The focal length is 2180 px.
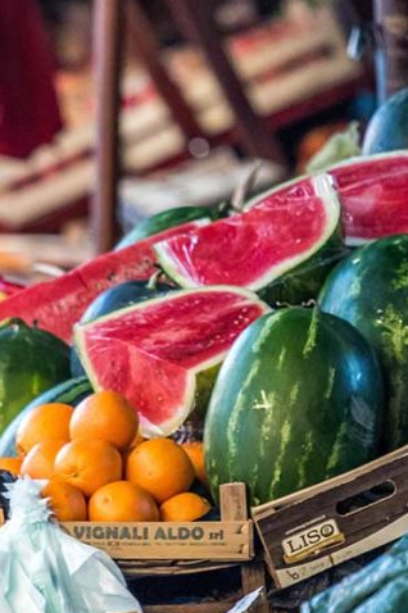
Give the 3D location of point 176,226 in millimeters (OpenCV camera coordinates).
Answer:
(-68, -197, 5354)

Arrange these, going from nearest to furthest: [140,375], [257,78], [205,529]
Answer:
[205,529] < [140,375] < [257,78]

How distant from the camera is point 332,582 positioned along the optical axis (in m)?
3.57

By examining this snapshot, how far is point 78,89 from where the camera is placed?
43.5 feet

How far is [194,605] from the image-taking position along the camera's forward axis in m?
3.57

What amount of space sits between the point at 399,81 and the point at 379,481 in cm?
252

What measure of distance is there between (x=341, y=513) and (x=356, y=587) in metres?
1.03

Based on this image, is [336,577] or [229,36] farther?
[229,36]

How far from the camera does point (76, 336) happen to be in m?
4.45

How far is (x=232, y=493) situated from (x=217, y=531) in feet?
0.22

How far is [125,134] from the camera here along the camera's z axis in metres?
12.7

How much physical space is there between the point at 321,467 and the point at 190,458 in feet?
1.24

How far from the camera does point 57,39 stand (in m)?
14.0

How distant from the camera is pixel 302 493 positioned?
3477mm

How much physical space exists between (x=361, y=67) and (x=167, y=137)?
1213mm

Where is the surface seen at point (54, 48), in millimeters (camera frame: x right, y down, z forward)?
(-957, -1655, 13961)

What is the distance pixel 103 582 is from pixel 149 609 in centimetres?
12

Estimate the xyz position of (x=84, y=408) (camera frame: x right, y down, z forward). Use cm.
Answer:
(-21, 18, 389)

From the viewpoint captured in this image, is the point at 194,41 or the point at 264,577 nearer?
the point at 264,577

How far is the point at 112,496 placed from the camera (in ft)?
12.1

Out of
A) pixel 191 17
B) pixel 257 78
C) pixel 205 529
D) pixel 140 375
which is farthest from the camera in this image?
pixel 257 78

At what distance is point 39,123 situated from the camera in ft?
33.0

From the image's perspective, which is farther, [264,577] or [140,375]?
[140,375]
